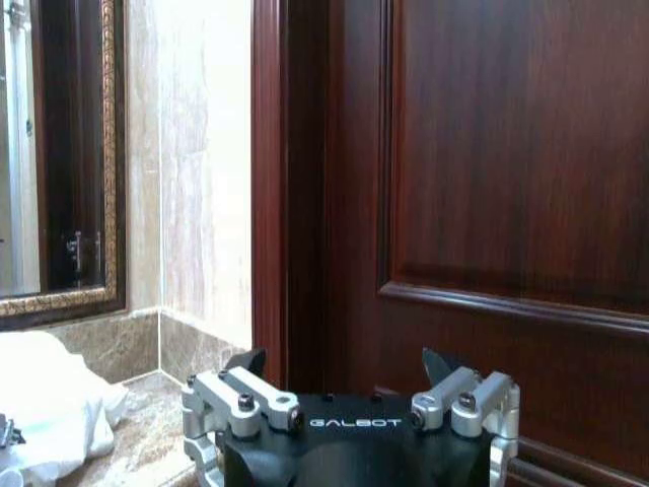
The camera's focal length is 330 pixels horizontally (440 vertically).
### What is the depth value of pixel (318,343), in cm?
Pixel (318,343) is at a depth of 60.5 centimeters.

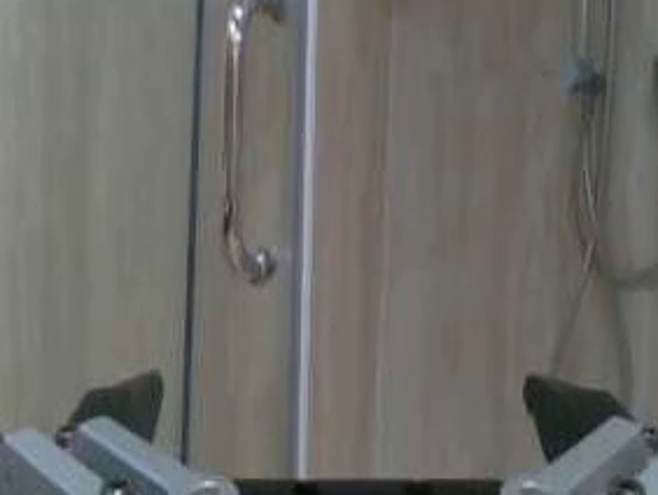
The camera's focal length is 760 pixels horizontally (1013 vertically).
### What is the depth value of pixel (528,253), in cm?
Pixel (528,253) is at a depth of 122.0 centimeters.

